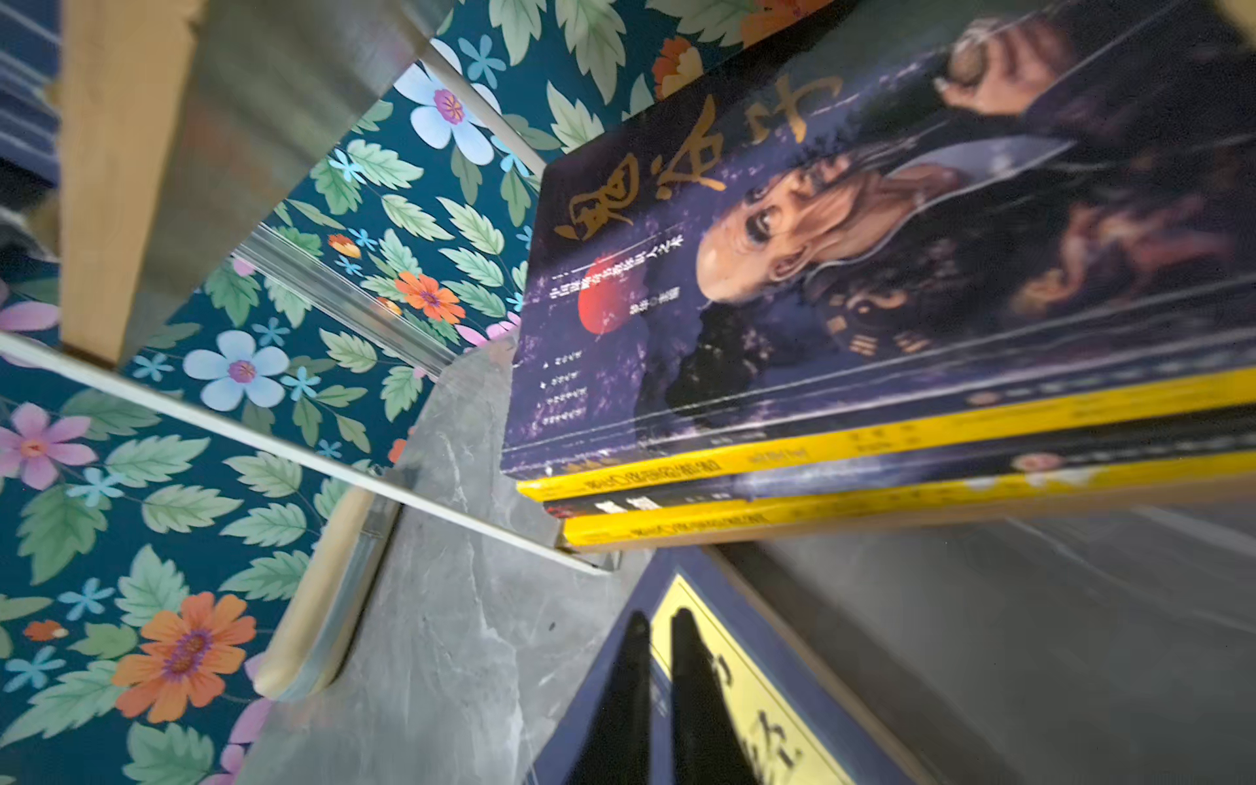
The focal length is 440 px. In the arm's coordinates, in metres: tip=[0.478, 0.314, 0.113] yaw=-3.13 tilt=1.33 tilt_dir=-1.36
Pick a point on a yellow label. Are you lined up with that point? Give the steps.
Yellow label: at (787, 756)
Going straight down, the gripper lands at: (806, 700)
Error right in the picture ≈ -0.010 m
Error up in the picture ≈ -0.012 m
Picture right, in the arm's axes = (cos(yaw), sin(yaw)) = (cos(-3.13), sin(-3.13)) = (-1.000, -0.012)
Picture up, in the arm's axes = (-sin(yaw), cos(yaw)) = (0.012, -1.000)
Move = error right * picture right + error up * picture up = -0.010 * (-1.000, -0.012) + (-0.012) * (0.012, -1.000) = (0.010, 0.012) m
New position = tip + move = (0.478, 0.314) + (0.010, 0.012) = (0.488, 0.326) m
Distance to move = sqrt(0.010^2 + 0.012^2) = 0.016 m
Lined up (within 0.02 m)? 0.016 < 0.02, so yes
